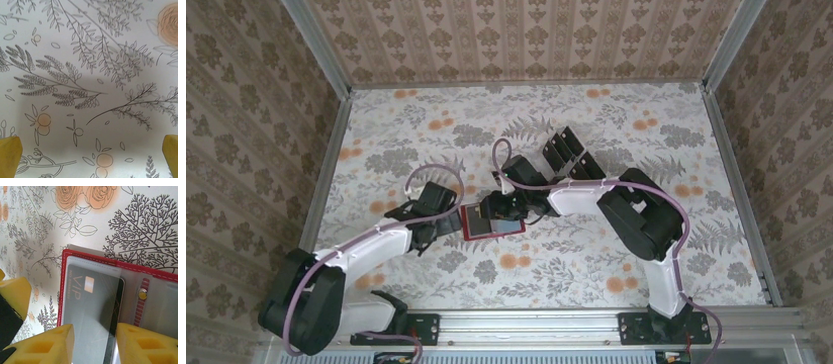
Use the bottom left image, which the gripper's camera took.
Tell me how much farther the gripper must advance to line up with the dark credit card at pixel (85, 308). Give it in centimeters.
2.9 cm
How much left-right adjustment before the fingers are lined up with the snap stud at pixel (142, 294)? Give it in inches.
right 1.1 in
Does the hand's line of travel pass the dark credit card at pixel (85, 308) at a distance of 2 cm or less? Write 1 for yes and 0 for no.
1
